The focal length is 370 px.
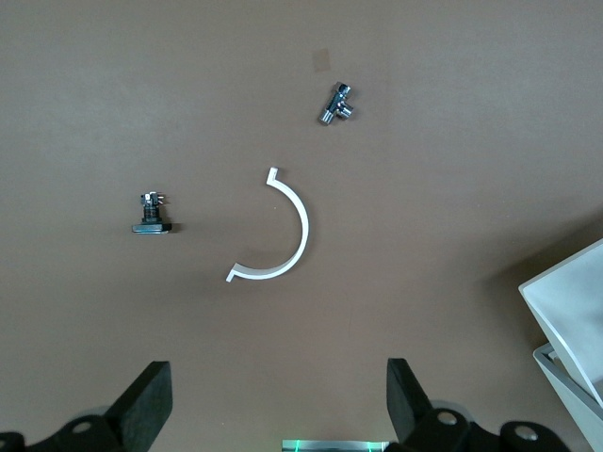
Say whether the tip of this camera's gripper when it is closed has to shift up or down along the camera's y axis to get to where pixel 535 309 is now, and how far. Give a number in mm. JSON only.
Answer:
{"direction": "down", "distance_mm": 40}

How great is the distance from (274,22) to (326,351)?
51.9 cm

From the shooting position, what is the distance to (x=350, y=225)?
0.57 m

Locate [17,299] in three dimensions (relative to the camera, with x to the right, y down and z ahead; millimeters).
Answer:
(-510, 124, 643)

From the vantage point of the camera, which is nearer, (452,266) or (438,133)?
(438,133)

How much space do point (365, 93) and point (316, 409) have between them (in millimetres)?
535

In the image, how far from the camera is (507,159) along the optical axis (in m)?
0.53

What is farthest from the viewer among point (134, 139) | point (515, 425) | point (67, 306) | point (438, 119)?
point (67, 306)

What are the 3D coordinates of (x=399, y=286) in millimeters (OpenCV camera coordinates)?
(153, 91, 586)

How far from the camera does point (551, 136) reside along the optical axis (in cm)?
52.0

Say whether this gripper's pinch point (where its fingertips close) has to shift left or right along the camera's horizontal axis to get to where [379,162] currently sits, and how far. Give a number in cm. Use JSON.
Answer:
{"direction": "right", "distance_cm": 12.2}

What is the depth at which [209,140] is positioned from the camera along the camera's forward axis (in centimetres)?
55.7

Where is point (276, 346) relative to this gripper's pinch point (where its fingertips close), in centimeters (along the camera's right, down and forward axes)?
(-3.8, 13.7, 46.1)

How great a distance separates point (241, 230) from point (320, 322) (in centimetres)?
20.2

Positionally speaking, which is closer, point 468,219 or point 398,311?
point 468,219

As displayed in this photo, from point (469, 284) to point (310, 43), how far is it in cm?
43.8

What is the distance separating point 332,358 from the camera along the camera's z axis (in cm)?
62.3

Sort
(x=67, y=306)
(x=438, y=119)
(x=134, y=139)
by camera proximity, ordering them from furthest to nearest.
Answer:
(x=67, y=306)
(x=134, y=139)
(x=438, y=119)

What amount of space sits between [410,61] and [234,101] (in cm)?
26.0

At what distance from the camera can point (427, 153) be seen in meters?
0.54

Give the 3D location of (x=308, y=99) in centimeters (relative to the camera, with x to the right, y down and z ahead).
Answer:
(0.6, -19.1, 53.3)

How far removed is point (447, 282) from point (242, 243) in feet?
1.09

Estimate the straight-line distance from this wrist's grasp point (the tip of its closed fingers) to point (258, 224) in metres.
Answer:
0.43

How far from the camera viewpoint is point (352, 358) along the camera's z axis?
620 millimetres

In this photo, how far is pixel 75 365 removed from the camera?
66.4 centimetres

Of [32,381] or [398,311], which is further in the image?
[32,381]

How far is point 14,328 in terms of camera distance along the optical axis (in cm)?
65.6
